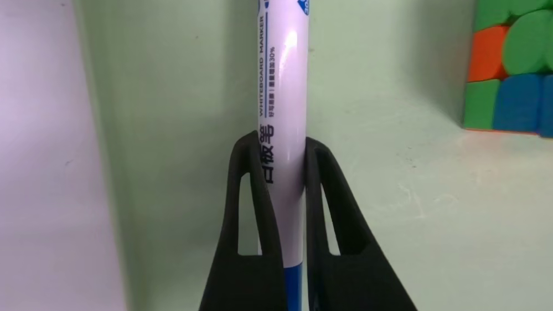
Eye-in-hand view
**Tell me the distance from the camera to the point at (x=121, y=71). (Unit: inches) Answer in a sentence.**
In this image, the depth of the point at (x=121, y=71) is roughly 5.3 in.

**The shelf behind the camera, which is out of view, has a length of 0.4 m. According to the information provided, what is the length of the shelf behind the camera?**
0.4 m

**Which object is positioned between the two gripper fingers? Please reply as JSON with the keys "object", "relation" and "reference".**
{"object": "whiteboard marker", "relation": "between", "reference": "gripper fingers"}

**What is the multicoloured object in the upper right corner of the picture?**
A colourful puzzle cube.

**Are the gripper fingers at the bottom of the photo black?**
Yes, they are black.

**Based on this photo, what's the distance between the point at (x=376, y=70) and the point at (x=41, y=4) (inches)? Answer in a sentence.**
The distance separating the point at (x=376, y=70) and the point at (x=41, y=4) is roughly 5.2 in.

